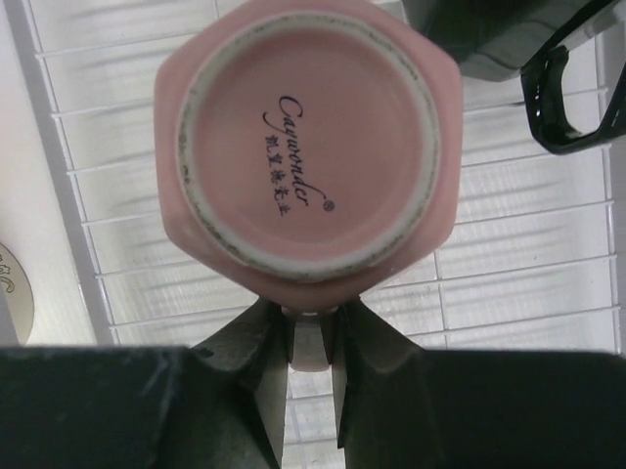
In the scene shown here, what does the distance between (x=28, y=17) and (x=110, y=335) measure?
0.625 feet

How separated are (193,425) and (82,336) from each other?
24.7 cm

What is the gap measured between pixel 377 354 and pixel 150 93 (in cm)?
20.7

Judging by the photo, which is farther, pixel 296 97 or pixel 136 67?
pixel 136 67

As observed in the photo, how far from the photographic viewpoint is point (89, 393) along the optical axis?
3.2 cm

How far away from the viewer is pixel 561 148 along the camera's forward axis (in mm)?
152

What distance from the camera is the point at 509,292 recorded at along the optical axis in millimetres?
233

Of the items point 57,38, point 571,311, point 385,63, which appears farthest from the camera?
point 571,311

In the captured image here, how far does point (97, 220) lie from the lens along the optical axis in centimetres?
22.9

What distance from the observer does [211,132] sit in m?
0.087

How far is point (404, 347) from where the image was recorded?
0.258 ft

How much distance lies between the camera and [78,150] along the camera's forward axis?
223 mm

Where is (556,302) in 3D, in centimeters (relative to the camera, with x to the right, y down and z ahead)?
(15.0, 4.0, 23.3)

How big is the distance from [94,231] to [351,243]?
0.202 meters

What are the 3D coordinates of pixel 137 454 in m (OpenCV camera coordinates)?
(-0.014, 0.017, 0.029)

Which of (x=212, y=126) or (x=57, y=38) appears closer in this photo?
(x=212, y=126)

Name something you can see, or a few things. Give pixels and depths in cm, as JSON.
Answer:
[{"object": "black mug", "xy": [490, 39], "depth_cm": 13.7}]

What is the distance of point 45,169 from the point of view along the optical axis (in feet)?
0.737
